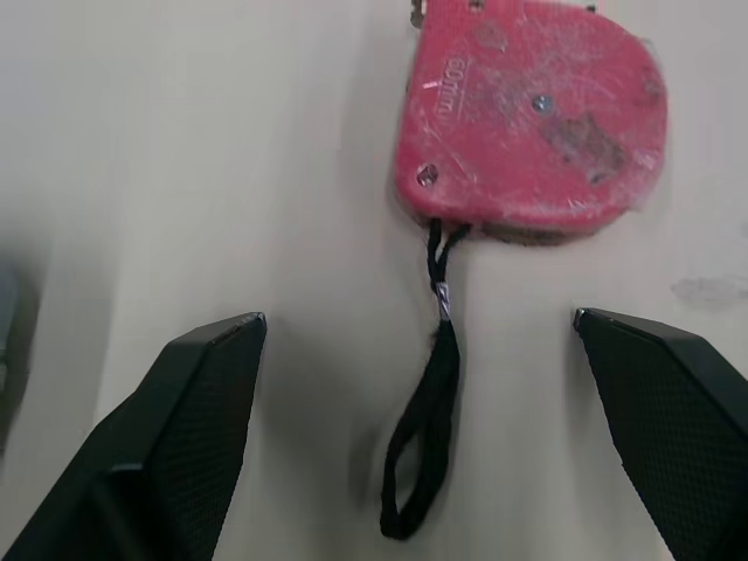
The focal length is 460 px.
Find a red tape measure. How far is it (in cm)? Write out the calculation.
Position in the image: (532, 116)
Edge pixels: (405, 103), (666, 129)
Size in pixels = √((666 - 405)² + (129 - 103)²) = 262 px
True size ≈ 5.9 cm
Depth = focal length · true size / size in pixels = 460 · 5.9 / 262 = 10.4 cm
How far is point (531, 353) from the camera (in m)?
0.10
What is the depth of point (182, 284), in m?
0.11
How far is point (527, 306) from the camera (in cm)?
10.5
